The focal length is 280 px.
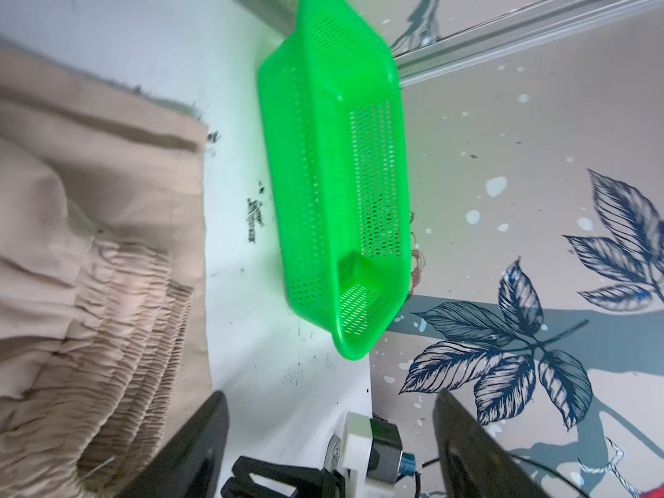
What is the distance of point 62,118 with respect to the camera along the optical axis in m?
0.179

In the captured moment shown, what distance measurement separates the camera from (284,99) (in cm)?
28.7

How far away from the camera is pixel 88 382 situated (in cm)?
15.2

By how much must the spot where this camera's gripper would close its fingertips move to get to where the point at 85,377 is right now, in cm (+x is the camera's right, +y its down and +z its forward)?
(-13.2, 1.7, 5.7)

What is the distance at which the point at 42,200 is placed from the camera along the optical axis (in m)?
0.132

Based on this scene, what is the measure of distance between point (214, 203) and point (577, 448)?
0.674 m

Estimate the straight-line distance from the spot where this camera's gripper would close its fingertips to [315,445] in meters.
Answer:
0.407

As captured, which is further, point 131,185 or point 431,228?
point 431,228

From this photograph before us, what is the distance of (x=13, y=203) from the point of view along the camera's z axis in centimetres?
12.5

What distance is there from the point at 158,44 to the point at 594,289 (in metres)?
0.630

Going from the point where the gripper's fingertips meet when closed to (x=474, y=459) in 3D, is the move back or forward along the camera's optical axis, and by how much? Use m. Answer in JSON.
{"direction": "back", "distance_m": 0.025}

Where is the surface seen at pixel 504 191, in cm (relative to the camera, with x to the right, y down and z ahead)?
(29.8, -9.3, 48.6)

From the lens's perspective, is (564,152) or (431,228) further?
(431,228)

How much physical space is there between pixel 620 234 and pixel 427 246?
278 mm

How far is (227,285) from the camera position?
0.290m

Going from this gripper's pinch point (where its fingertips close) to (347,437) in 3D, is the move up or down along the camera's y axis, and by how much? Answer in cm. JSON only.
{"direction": "down", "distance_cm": 9.3}

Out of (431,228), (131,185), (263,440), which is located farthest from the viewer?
(431,228)

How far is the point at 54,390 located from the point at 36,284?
2.11 inches

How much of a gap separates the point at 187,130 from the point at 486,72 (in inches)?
19.35

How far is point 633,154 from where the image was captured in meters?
0.396

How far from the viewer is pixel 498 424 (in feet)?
1.795

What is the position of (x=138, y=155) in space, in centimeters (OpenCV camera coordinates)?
(-15.3, -6.9, 21.8)

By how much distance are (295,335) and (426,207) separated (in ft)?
1.151

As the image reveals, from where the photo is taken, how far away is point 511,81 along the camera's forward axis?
1.509 ft

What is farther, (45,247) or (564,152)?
(564,152)

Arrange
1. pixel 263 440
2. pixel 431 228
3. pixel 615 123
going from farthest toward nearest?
pixel 431 228 → pixel 615 123 → pixel 263 440

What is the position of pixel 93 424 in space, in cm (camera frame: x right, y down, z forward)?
(-11.8, 8.1, 13.9)
